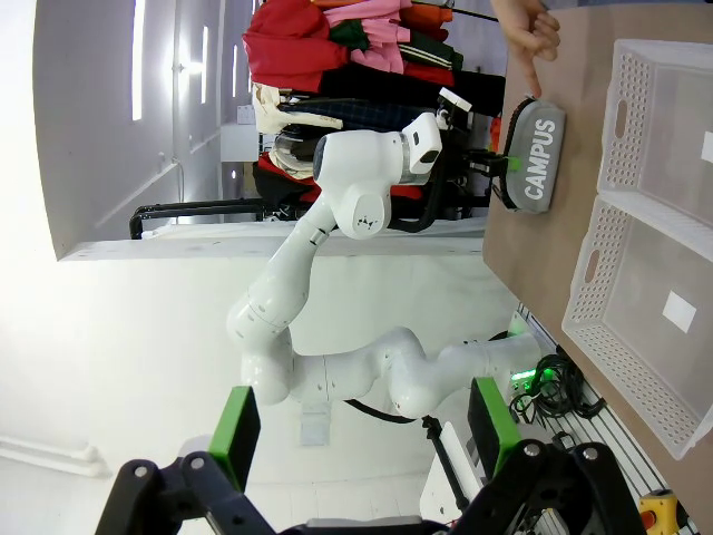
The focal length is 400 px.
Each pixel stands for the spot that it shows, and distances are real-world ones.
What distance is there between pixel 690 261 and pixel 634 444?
41.2 centimetres

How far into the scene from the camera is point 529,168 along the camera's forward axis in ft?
2.188

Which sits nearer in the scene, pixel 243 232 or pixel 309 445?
pixel 243 232

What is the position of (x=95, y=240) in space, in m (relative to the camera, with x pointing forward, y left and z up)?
(2.150, 1.648, 0.214)

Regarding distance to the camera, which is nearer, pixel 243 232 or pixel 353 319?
pixel 353 319

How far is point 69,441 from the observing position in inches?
87.63

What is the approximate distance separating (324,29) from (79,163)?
158.3 centimetres

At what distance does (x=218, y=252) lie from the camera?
1869 millimetres

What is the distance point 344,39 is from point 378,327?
1378mm

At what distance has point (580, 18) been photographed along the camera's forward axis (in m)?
0.514

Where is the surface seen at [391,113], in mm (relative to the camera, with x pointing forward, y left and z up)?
(1705, -144, 718)

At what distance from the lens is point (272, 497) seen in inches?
102.42

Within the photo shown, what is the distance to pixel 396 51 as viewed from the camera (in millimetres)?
1513

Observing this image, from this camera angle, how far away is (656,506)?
0.449 metres

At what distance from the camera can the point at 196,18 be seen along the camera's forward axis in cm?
393.5

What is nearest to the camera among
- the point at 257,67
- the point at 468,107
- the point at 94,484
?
the point at 468,107

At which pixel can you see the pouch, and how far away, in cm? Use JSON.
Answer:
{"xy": [536, 156], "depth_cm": 65.6}

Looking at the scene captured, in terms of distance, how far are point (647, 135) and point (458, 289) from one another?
5.431 feet
